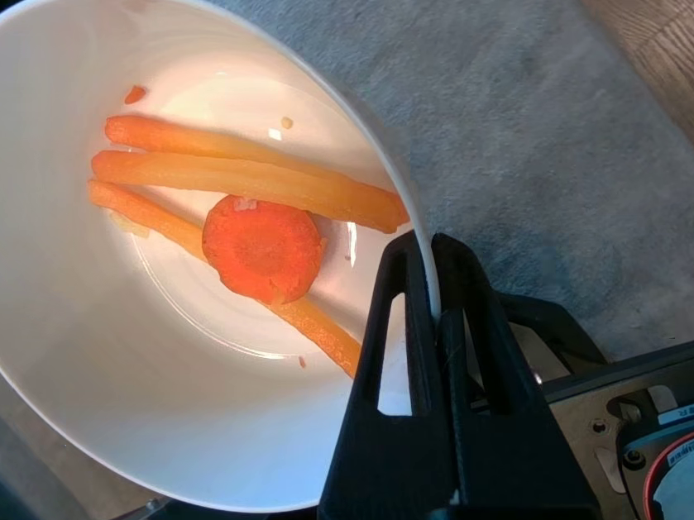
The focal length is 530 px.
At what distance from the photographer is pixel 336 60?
78.2cm

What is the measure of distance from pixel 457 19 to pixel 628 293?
45.9 centimetres

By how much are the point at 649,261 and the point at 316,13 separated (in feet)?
1.94

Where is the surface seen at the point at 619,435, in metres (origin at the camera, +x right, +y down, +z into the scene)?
(0.152, 0.098, 0.283)

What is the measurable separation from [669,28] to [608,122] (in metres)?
0.13

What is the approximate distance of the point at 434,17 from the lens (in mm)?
718

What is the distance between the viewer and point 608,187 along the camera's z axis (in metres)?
0.71

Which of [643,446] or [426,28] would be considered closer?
[643,446]

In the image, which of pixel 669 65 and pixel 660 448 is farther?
pixel 669 65

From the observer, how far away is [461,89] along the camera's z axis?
0.74 meters

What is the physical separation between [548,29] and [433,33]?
0.495ft

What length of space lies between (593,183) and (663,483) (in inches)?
21.64

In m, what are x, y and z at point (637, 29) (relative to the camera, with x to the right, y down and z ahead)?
(0.362, -0.288, 0.639)

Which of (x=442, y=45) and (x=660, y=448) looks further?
(x=442, y=45)

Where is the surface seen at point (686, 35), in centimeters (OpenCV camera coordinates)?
(41.6, -27.5, 62.4)

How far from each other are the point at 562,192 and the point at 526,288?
152 mm

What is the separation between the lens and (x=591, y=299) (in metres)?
0.78

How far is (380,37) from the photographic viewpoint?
0.75 metres

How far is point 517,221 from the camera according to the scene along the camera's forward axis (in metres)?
0.78

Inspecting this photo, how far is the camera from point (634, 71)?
0.66 meters

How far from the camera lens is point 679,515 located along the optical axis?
8.95 inches
